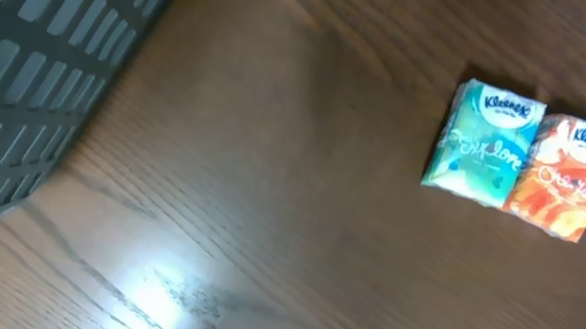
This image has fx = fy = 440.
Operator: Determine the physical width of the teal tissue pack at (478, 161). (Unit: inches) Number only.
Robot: 2.2
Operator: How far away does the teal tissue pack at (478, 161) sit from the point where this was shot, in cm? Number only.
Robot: 28.4
